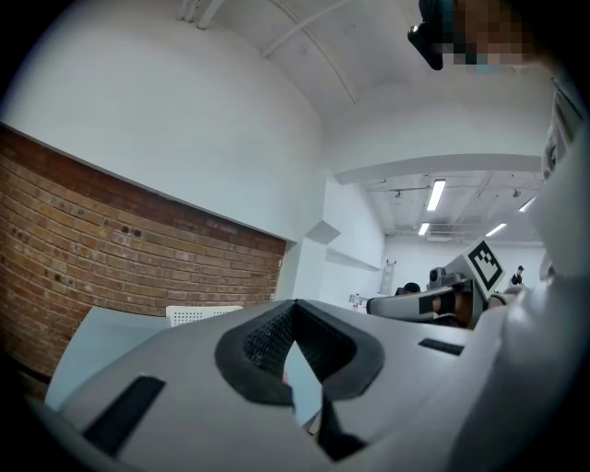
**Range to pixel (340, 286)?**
236.9 cm.

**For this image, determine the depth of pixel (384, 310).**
The camera is 14.0 cm from pixel (384, 310).

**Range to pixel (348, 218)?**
212.2 cm from the camera.

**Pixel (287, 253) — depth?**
Roughly 125.6 cm.

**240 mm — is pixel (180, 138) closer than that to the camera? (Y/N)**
N

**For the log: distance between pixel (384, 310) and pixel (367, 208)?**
They're about 344.7 cm apart.

